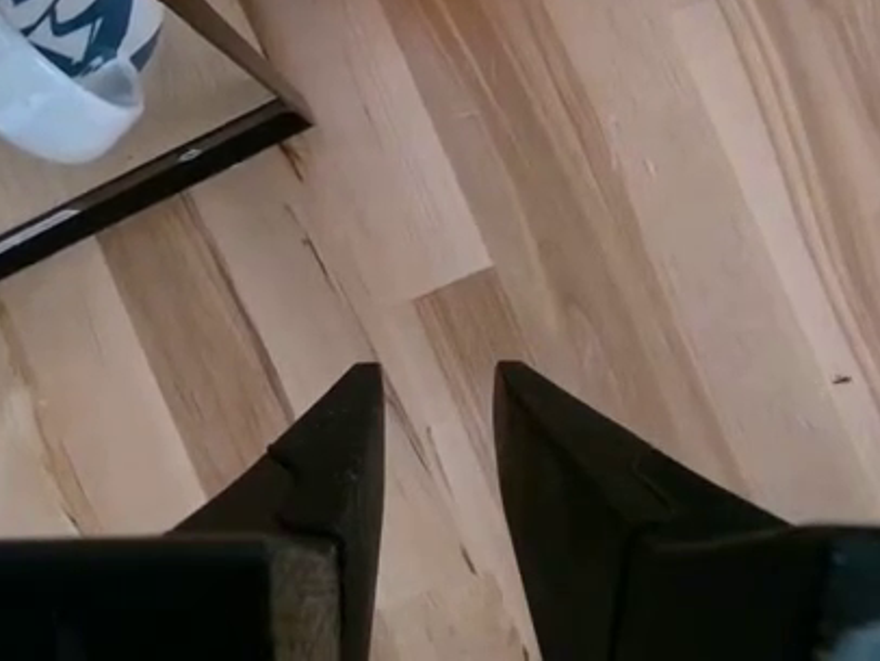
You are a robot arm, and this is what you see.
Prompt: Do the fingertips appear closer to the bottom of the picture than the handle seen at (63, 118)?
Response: yes

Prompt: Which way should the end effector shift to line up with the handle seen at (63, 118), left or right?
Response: left

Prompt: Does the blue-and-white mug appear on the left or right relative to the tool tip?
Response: left

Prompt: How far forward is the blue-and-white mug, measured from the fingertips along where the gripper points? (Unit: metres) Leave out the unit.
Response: 0.031

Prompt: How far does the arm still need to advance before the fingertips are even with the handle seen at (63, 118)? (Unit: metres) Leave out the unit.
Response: 0.035

